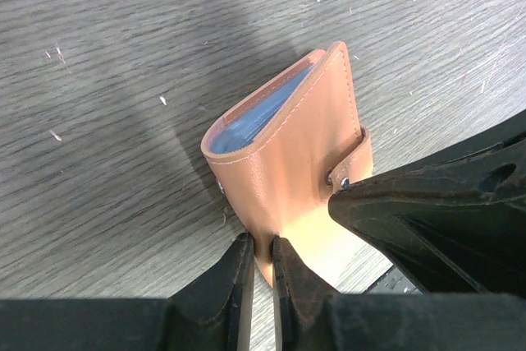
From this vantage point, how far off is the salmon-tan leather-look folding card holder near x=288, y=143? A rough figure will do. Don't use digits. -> Five inches
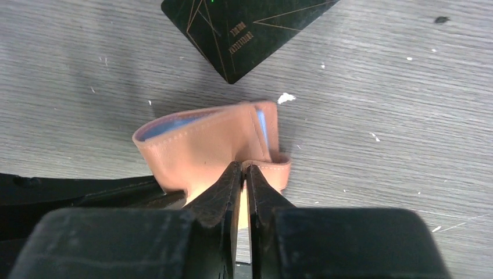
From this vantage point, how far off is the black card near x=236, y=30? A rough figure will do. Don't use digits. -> Five inches
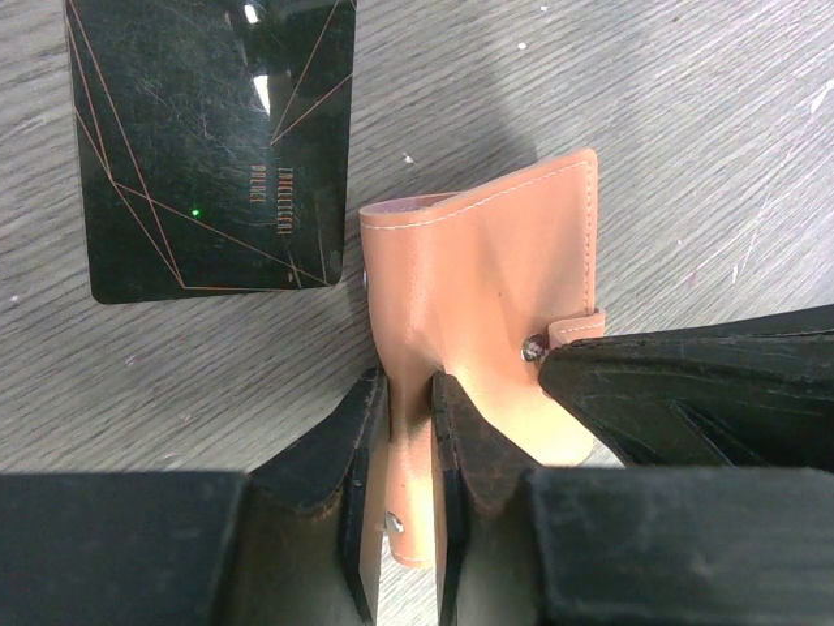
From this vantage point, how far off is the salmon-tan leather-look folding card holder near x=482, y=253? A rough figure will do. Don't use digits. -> Five inches
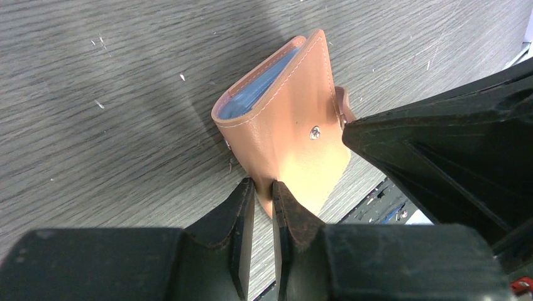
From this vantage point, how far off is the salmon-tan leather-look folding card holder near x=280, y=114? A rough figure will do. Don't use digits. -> Five inches
